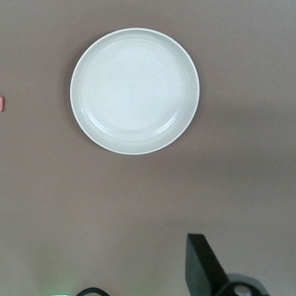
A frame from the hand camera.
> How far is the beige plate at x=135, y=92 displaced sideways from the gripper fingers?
Right 5.2 centimetres
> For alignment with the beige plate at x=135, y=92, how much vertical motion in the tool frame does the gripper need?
Up 5.3 centimetres
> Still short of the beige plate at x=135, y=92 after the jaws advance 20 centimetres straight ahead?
Yes
